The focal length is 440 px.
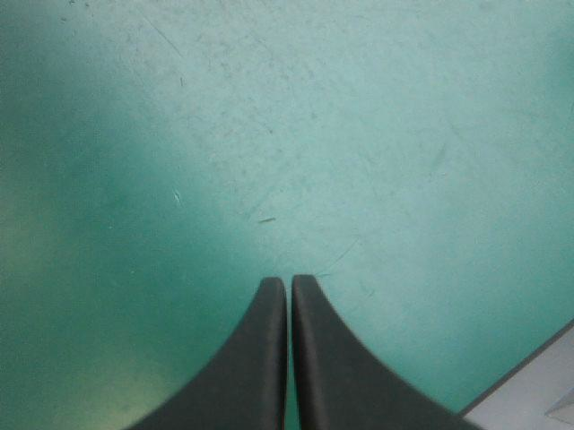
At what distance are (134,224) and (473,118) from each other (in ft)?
0.621

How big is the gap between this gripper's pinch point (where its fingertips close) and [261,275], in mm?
105

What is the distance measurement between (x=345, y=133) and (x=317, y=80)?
0.119ft

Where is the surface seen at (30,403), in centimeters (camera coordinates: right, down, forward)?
(-12.0, 10.0, 21.3)

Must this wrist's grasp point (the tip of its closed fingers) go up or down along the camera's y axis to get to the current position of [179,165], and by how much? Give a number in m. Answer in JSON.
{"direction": "up", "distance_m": 0.047}

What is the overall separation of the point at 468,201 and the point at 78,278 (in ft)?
0.666

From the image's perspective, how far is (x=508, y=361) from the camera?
0.207 meters

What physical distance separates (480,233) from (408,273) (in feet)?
0.137

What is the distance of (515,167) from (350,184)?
0.085m

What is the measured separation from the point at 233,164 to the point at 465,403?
0.161 m

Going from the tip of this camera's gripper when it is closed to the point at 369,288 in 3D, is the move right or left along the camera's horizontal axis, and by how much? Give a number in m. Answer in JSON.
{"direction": "right", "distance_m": 0.041}

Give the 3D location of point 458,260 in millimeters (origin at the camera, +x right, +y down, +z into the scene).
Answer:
(87, 33, 221)

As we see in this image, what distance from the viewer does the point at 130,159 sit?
24.4 centimetres

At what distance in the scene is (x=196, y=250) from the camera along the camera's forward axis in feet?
0.749

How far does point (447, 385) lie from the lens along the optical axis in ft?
0.675

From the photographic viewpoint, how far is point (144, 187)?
9.41 inches

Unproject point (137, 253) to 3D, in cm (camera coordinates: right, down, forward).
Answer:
(-7.5, 3.2, 23.0)

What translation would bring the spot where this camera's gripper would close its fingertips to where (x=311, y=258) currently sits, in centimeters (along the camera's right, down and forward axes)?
(1.3, 0.2, 10.4)

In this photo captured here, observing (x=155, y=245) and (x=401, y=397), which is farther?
(x=155, y=245)

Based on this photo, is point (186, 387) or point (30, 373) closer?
point (186, 387)

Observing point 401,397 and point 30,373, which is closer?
point 401,397

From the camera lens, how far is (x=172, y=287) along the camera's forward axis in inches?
8.83

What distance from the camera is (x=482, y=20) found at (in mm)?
256

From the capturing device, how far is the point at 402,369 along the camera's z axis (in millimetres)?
209

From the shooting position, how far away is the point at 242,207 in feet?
0.765
